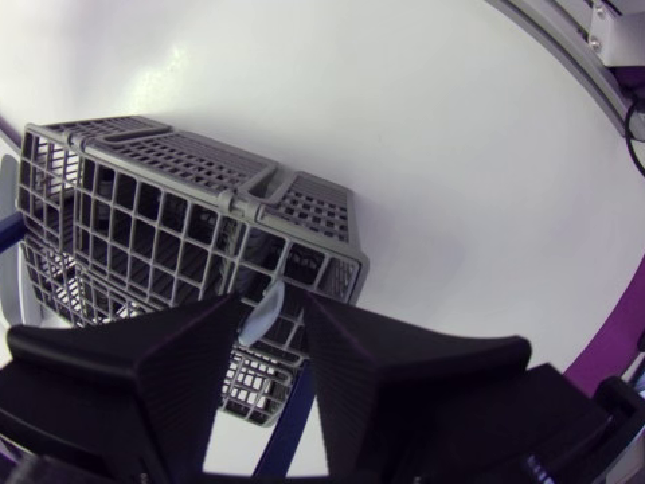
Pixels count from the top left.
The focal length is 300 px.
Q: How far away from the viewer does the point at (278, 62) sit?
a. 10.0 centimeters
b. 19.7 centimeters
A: b
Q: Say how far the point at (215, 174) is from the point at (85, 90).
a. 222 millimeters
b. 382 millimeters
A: a
